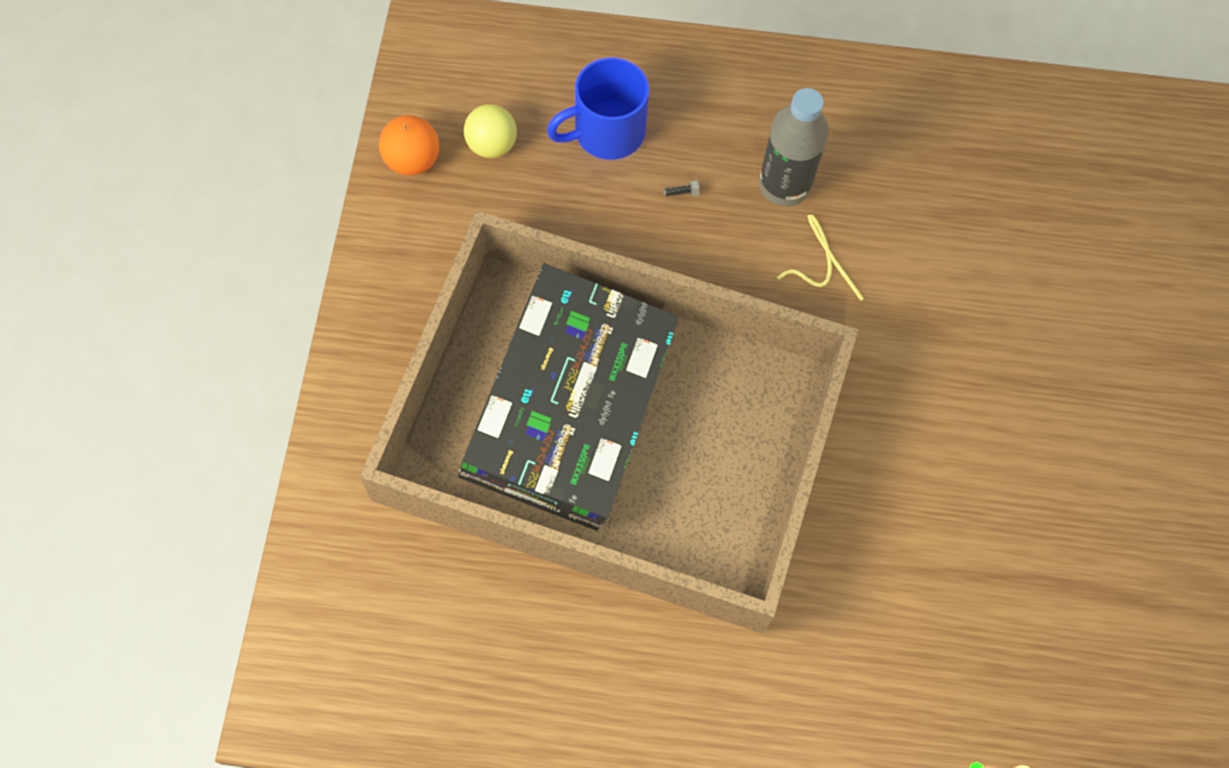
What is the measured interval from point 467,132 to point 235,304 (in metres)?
1.002

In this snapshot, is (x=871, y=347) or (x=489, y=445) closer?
(x=489, y=445)

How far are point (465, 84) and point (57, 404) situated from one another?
1108 millimetres

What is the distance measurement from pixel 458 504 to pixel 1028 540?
21.91 inches

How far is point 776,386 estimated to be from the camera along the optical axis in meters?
1.318

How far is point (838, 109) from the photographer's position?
57.12 inches

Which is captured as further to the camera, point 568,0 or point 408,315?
point 568,0

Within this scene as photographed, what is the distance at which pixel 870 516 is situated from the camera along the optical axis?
4.167 feet

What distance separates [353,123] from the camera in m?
2.386

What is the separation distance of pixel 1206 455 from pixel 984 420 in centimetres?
22.4

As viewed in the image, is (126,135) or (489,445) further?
(126,135)

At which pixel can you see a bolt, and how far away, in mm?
(684,189), 1394 mm

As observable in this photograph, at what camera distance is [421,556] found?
124.5 centimetres

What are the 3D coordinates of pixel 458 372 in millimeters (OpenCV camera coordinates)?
(-159, -12, 1316)

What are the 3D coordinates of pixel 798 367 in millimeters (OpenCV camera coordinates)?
(189, -17, 1326)

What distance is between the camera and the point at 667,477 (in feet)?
4.192

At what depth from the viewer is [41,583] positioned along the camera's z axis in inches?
80.59

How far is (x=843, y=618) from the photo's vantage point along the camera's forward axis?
1.231 meters

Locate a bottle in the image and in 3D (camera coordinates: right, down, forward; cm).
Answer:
(794, 150), at (18.2, -23.6, 130.2)
